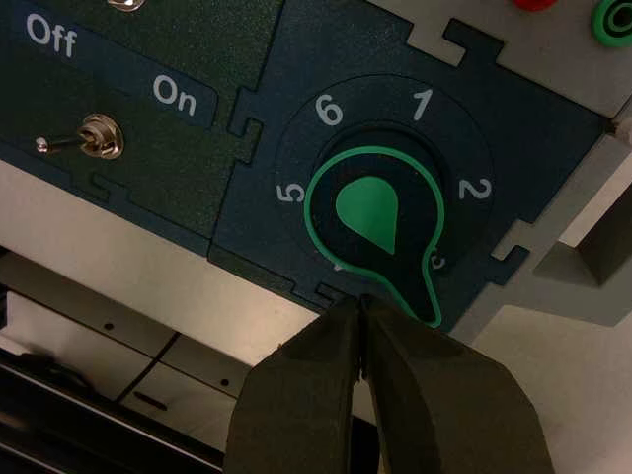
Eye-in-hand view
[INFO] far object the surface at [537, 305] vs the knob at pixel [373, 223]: the surface at [537, 305]
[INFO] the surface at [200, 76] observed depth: 137 mm
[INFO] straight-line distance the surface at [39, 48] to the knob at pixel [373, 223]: 129 mm
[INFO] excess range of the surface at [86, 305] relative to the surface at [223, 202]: 338 mm
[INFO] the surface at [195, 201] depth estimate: 160 mm
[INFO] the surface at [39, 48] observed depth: 147 mm
